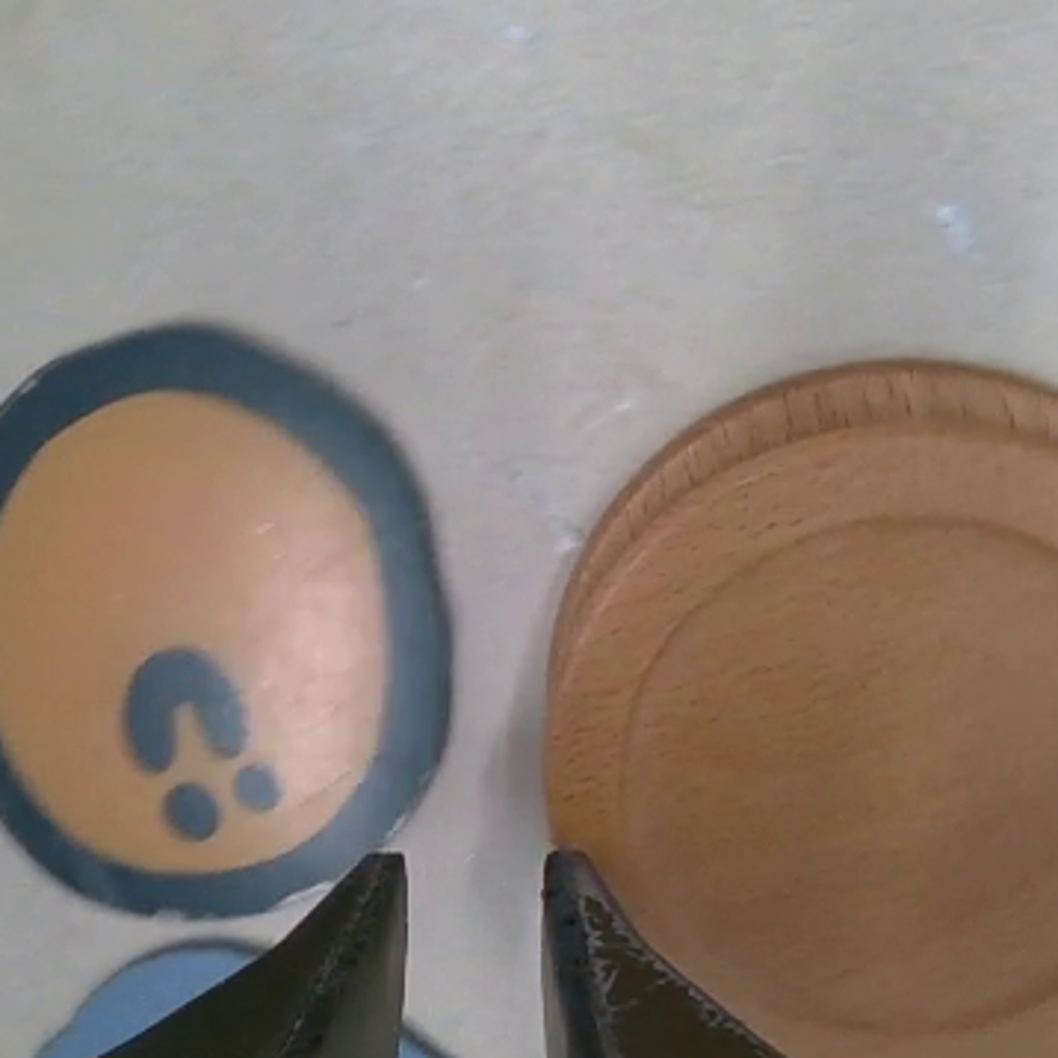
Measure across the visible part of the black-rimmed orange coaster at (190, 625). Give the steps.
Physical span ≈ 8.8 cm
Edges: (126, 337), (244, 910)
Span in the image = √((244 - 126)² + (910 - 337)²) = 585 px
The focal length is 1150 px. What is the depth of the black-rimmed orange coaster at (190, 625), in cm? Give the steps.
Distance = focal length · physical span / span in the image = 1150 · 8.8 / 585 = 17.3 cm
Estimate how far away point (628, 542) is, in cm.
15.2
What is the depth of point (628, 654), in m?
0.149
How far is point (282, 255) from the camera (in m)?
0.154
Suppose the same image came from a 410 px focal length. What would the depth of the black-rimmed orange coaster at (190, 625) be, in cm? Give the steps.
Distance = focal length · physical span / span in the image = 410 · 8.8 / 585 = 6.2 cm
